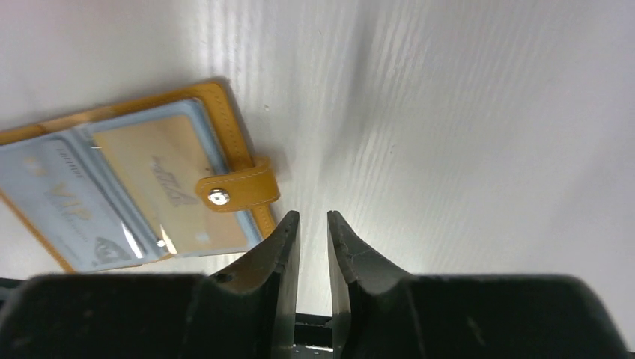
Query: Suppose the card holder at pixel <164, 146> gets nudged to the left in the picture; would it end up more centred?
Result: no
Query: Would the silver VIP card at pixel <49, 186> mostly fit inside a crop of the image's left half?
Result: yes
